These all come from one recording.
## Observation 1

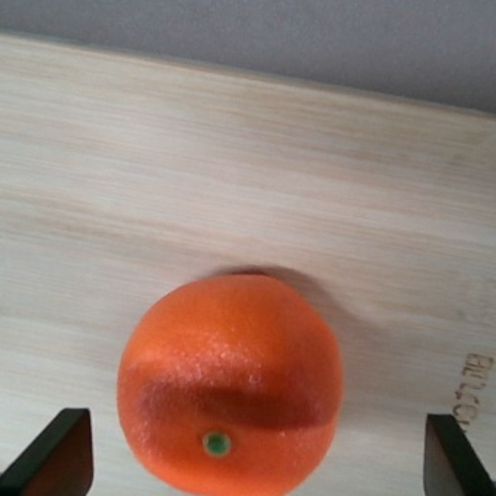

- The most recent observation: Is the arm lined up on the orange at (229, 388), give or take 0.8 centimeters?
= no
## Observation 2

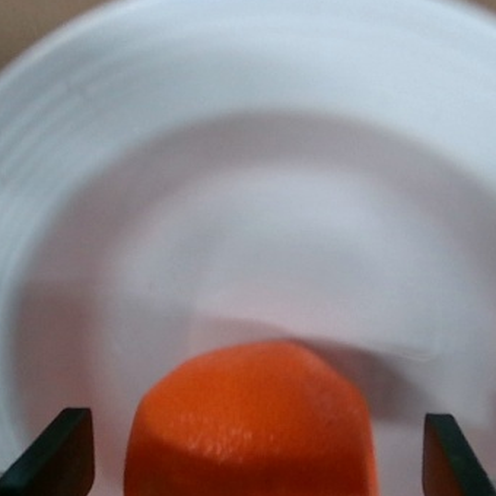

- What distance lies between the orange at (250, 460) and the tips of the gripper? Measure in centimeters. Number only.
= 3.1
